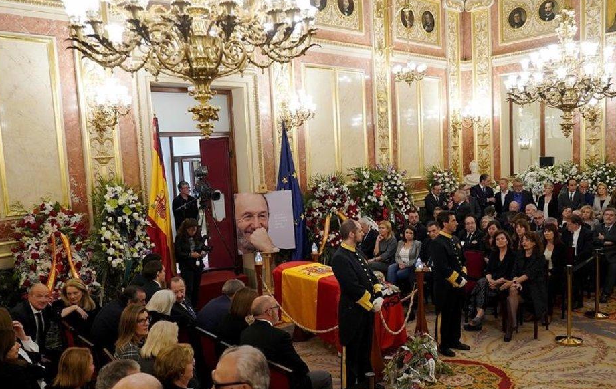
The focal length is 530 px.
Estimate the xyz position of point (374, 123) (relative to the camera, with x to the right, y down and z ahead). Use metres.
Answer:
(1.37, -1.47, 11.07)

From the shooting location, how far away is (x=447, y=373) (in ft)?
18.7

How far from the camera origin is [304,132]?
993 centimetres

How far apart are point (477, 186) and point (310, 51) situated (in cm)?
473

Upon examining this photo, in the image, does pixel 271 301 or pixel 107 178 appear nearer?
pixel 271 301

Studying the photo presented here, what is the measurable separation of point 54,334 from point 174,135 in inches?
155

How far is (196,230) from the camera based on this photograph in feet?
25.7

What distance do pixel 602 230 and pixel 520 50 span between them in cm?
540

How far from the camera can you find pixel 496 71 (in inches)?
495

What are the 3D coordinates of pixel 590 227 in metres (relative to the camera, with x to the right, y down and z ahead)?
(4.44, 0.52, 8.23)

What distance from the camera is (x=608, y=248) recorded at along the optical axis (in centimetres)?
809

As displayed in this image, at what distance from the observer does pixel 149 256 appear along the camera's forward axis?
6243 millimetres

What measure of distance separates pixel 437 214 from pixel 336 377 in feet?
7.46

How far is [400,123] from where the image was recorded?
458 inches

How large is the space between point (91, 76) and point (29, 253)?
261cm

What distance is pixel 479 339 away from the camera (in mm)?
6744

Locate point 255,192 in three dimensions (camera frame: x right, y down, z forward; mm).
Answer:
(-888, -38, 9197)

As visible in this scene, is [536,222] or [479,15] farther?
[479,15]

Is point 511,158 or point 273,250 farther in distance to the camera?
point 511,158

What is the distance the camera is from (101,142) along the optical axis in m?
7.73

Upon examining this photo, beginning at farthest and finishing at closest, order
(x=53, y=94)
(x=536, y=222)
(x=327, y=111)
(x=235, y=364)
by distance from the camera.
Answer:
(x=327, y=111)
(x=536, y=222)
(x=53, y=94)
(x=235, y=364)

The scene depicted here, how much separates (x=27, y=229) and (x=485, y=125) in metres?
10.0

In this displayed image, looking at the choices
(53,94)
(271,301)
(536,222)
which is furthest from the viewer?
(536,222)
